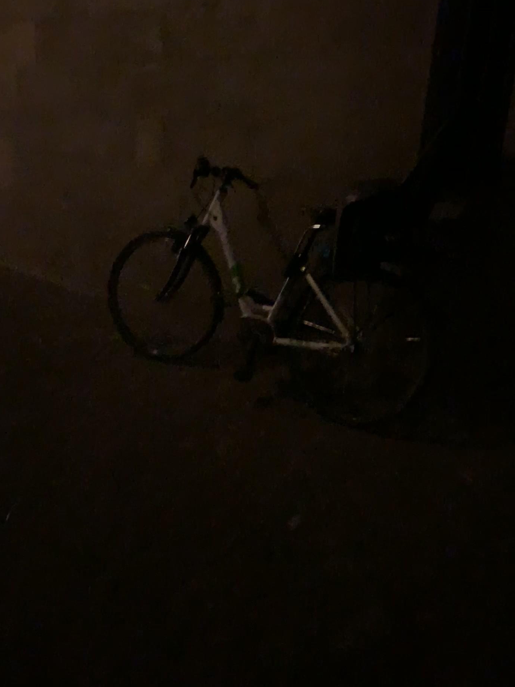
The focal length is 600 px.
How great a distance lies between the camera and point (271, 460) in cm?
242

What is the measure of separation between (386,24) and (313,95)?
456 mm

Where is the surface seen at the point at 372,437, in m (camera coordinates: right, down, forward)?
(0.50, 0.41, 2.60)

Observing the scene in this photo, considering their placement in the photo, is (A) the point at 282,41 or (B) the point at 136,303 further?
(B) the point at 136,303

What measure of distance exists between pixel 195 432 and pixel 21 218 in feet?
9.61

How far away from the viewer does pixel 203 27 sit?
320cm

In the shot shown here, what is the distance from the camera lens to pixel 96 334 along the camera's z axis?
11.7 ft

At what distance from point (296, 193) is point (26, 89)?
241 cm

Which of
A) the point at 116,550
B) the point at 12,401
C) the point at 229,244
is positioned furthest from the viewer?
the point at 229,244

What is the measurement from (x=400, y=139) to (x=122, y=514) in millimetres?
1981

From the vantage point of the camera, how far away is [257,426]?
265 centimetres

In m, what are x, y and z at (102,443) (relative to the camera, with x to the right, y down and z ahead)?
(-0.65, 0.42, 2.50)

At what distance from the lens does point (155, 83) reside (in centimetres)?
349

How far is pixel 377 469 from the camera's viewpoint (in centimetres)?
238

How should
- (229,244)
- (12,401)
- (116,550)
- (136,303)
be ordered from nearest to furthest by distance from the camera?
(116,550)
(12,401)
(229,244)
(136,303)

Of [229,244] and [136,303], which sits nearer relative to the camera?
[229,244]

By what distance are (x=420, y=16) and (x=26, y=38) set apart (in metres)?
2.87

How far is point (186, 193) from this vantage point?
3527mm

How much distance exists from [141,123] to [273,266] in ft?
4.12

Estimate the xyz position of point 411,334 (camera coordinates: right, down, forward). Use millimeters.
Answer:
(676, -42, 2622)

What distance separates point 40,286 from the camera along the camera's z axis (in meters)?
4.45

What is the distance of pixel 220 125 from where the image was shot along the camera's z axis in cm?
327
